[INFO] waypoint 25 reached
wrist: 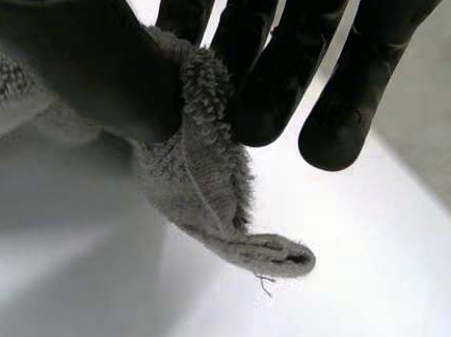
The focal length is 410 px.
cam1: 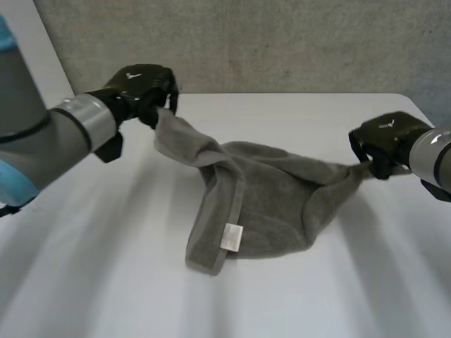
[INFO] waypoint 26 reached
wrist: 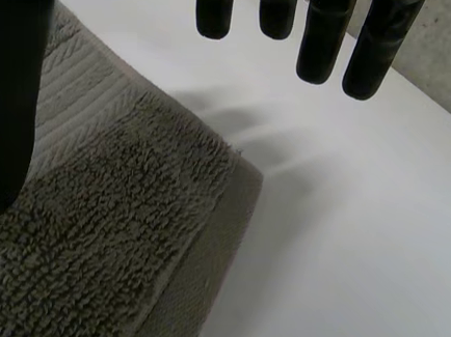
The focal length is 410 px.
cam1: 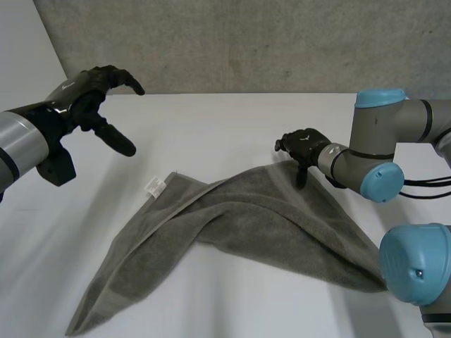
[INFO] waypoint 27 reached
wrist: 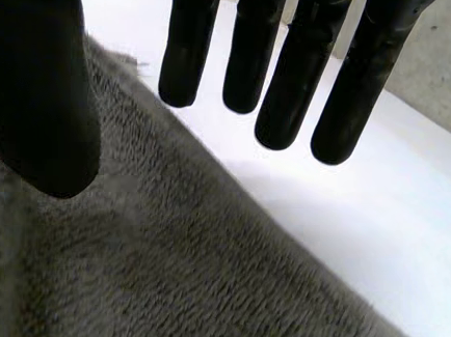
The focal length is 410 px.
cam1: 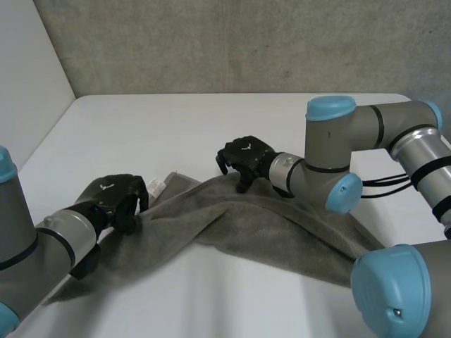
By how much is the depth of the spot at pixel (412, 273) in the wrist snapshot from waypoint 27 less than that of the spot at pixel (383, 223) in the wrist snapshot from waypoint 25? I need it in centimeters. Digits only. 33.0
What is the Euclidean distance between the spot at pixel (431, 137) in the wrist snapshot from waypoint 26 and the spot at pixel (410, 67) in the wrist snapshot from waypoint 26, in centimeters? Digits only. 14.7
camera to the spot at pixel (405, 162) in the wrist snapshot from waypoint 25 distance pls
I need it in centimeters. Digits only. 67.3
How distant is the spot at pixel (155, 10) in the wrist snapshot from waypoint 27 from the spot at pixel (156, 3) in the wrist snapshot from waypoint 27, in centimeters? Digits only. 4.0
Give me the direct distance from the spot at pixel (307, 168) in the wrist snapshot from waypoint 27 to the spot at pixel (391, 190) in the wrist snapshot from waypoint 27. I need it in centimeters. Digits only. 7.1
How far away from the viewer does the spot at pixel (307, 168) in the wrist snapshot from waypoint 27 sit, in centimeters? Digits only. 28.3
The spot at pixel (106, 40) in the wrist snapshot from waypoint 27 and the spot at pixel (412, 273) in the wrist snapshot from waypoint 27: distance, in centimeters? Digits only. 30.4
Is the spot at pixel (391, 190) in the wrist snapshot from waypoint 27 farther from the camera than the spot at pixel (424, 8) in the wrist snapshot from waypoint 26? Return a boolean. False
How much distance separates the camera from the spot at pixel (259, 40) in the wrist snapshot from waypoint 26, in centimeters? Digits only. 33.9
